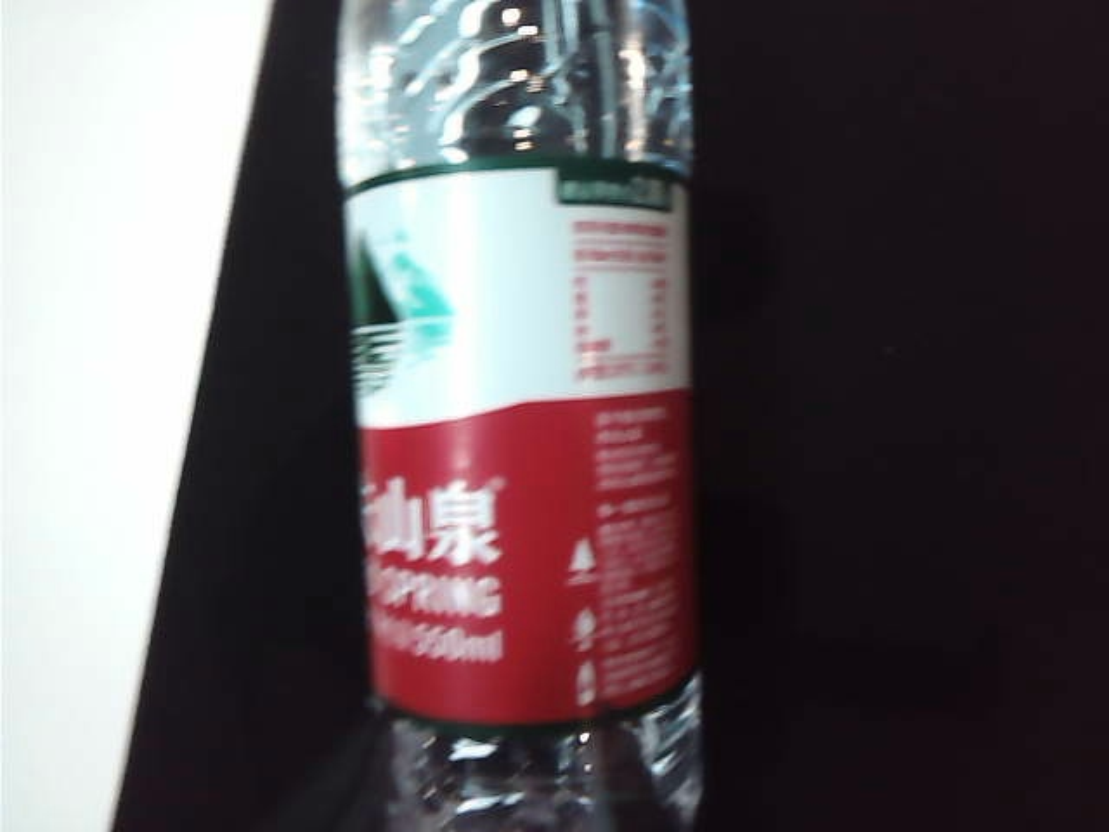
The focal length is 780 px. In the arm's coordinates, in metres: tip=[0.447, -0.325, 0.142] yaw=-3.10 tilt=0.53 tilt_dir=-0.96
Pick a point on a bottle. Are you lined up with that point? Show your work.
Bottle: at (517, 130)
Where the gripper would land: (562, 655)
Error right in the picture ~ -0.010 m
Error up in the picture ~ 0.079 m
Picture right, in the arm's axes = (cos(yaw), sin(yaw)) = (cos(-3.10), sin(-3.10)) = (-0.999, -0.042)
Picture up, in the arm's axes = (-sin(yaw), cos(yaw)) = (0.042, -0.999)
Move = error right * picture right + error up * picture up = -0.010 * (-0.999, -0.042) + 0.079 * (0.042, -0.999) = (0.013, -0.079) m
New position = tip + move = (0.447, -0.325) + (0.013, -0.079) = (0.460, -0.404) m
Length of the move = sqrt(0.013**2 + (-0.079)**2) = 0.080 m
Lined up (within 0.02 m)? 0.080 >= 0.02, so no
